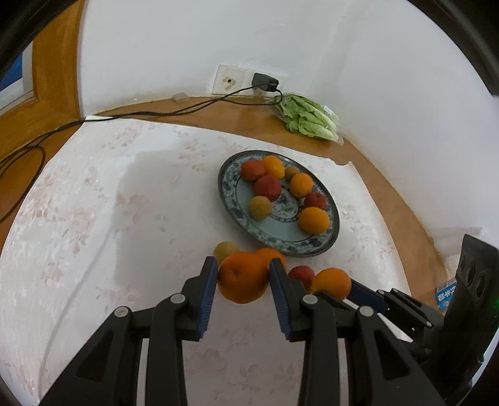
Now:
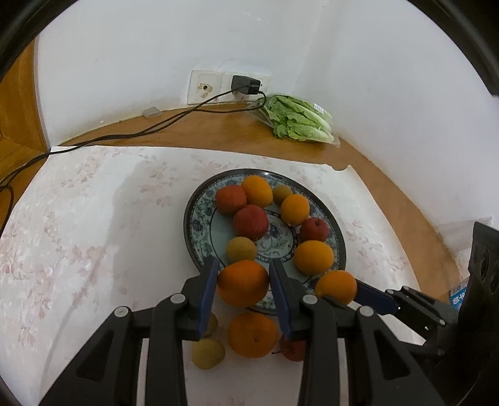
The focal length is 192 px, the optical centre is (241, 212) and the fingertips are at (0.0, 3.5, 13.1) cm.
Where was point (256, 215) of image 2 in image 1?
[272, 182]
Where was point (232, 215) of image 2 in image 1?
[253, 182]
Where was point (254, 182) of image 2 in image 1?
[271, 160]
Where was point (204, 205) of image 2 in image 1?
[231, 173]
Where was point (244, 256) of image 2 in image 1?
[262, 210]
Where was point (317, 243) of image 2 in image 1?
[317, 209]
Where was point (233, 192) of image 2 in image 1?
[255, 164]
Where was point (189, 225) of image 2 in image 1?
[221, 184]
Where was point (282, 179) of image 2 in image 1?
[293, 162]
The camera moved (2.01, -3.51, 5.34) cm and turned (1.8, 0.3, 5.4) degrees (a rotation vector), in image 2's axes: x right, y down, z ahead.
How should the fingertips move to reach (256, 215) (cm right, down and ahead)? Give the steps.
Same point in image 1: (272, 182)
Lens distortion: small
Corrected for the turn = (272, 182) rotated by (-1.8, -0.3, -5.4) degrees = (268, 185)
Shift in y = 185 − 215 = -30 px
Pixels from centre = 185 − 212 = -27 px
Depth = (focal length × move down − pixels from centre × move ahead) ÷ shift = (192 × (-3.51) − (-27) × 5.34) ÷ (-30) = (-673.92 − (-144.18)) ÷ (-30) = -529.74 ÷ (-30) = 17.7 cm
Right of the camera = (x − centre x) × depth ÷ focal length = (256 − 241) × 17.7 ÷ 192 = 1.4 cm
Down from the camera = (y − centre y) × depth ÷ focal length = (215 − 212) × 17.7 ÷ 192 = 0.3 cm
From the fingertips = (right, down, depth) − fingertips = (1.4, 0.3, 17.7) − (0.0, 3.5, 13.1) = (1.4, -3.2, 4.6) cm
Between the fingers? no
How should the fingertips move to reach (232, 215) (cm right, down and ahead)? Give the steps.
Same point in image 1: (253, 182)
Lens distortion: small
Corrected for the turn = (253, 182) rotated by (-1.8, -0.3, -5.4) degrees = (249, 187)
Shift in y = 187 − 215 = -28 px
Pixels from centre = 187 − 212 = -25 px
Depth = (focal length × move down − pixels from centre × move ahead) ÷ shift = (192 × (-3.51) − (-25) × 5.34) ÷ (-28) = (-673.92 − (-133.5)) ÷ (-28) = -540.42 ÷ (-28) = 19.3 cm
Right of the camera = (x − centre x) × depth ÷ focal length = (232 − 241) × 19.3 ÷ 192 = -0.9 cm
Down from the camera = (y − centre y) × depth ÷ focal length = (215 − 212) × 19.3 ÷ 192 = 0.3 cm
From the fingertips = (right, down, depth) − fingertips = (-0.9, 0.3, 19.3) − (0.0, 3.5, 13.1) = (-0.9, -3.2, 6.2) cm
Between the fingers? no
